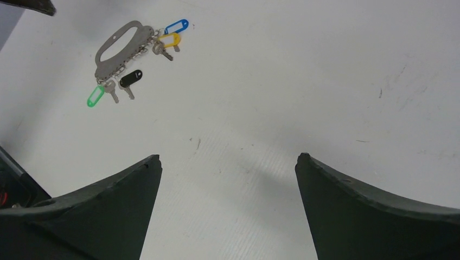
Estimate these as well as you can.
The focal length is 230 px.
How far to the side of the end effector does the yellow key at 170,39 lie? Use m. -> Roughly 0.110 meters to the left.
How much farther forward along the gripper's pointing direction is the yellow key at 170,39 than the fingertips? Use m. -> About 0.325 meters.
